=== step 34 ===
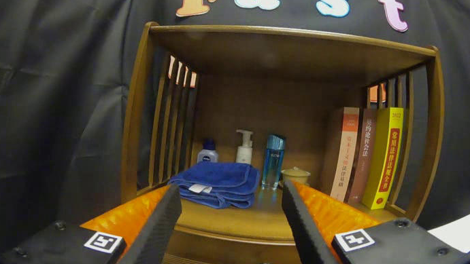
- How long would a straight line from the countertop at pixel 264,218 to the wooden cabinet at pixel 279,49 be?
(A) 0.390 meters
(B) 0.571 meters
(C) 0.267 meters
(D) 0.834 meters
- A
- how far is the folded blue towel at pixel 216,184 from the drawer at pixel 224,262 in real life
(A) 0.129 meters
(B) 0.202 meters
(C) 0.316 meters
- B
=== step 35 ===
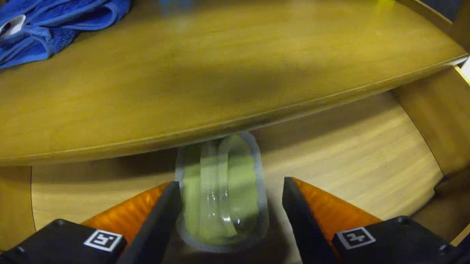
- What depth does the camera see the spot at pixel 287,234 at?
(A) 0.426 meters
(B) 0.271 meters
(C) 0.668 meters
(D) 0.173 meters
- D
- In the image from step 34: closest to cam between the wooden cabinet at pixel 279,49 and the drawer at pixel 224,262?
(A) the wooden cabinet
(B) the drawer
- B
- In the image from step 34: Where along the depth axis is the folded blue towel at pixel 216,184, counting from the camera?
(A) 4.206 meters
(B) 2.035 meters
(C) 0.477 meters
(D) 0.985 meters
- C
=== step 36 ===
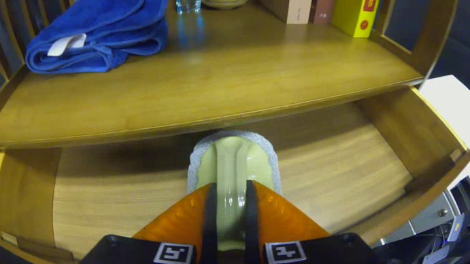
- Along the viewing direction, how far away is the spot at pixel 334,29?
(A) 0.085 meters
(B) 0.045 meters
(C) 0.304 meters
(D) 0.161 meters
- C
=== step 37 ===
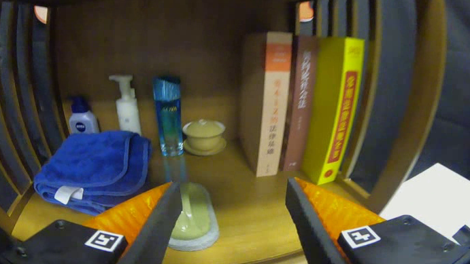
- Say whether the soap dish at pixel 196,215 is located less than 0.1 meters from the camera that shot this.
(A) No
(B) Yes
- A
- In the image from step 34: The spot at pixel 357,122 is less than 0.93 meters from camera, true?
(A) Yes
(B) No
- A
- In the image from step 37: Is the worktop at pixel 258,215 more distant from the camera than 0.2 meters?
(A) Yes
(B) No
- A
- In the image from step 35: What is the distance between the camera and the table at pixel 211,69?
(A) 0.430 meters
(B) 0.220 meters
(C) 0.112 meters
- C
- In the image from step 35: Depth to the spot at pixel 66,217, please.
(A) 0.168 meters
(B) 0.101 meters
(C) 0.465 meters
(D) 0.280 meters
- A
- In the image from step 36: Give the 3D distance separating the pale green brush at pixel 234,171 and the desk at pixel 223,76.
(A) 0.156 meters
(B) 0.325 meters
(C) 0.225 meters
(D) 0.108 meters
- D
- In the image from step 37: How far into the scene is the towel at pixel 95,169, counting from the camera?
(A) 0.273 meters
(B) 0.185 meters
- A
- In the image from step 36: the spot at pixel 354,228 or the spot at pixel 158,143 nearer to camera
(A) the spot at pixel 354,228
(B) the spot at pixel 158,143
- A
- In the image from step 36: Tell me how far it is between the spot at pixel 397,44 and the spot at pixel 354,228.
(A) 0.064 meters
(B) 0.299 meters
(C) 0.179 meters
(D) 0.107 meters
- B
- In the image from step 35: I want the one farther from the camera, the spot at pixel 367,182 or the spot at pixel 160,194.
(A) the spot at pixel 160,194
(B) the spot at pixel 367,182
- B
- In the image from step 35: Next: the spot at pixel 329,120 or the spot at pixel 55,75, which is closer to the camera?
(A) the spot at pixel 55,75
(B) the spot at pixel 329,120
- A
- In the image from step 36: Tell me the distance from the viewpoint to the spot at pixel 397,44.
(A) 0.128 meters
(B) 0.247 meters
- B
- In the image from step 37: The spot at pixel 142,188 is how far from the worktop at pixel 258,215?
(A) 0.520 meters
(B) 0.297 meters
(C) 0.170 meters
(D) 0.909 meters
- C
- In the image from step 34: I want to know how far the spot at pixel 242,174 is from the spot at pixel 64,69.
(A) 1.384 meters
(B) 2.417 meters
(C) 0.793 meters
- C
